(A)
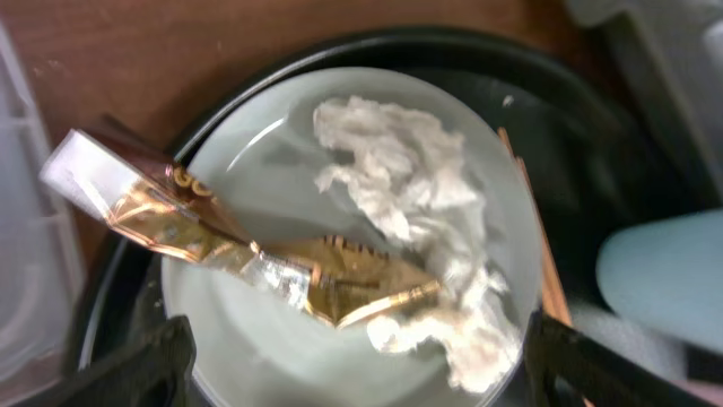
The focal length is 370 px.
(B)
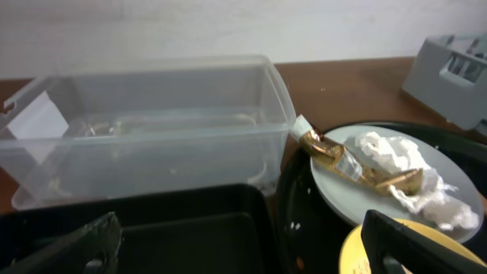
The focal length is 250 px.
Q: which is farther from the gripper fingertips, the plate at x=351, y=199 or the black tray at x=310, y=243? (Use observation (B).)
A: plate
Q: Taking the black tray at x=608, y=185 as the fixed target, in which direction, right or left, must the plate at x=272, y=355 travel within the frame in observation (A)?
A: right
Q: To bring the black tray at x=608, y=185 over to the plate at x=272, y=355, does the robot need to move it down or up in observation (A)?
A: down
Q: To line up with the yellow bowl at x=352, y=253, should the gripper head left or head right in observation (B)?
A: right
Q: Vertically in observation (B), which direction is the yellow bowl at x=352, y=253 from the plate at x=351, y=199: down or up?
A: down
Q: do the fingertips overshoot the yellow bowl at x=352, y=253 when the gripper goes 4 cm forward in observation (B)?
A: no
